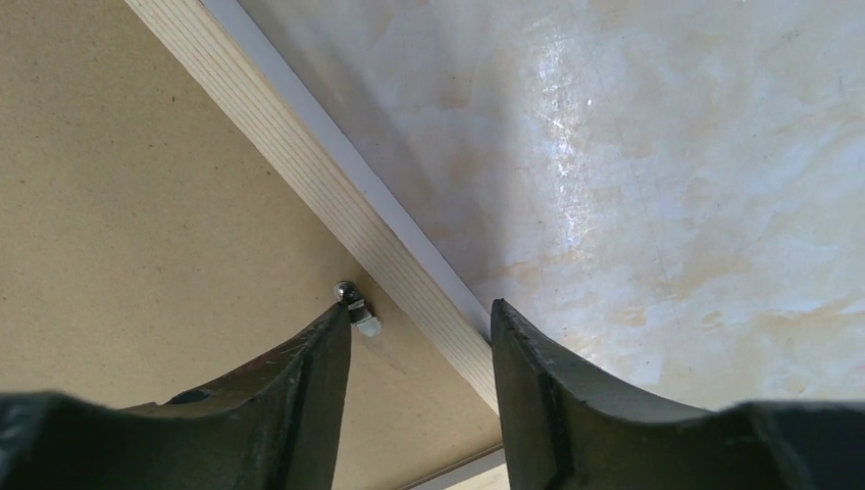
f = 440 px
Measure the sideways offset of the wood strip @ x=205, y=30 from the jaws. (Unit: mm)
54 millimeters to the left
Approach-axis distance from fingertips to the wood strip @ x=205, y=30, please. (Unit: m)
about 0.034 meters
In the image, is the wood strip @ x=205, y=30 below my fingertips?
no
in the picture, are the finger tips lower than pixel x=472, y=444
no
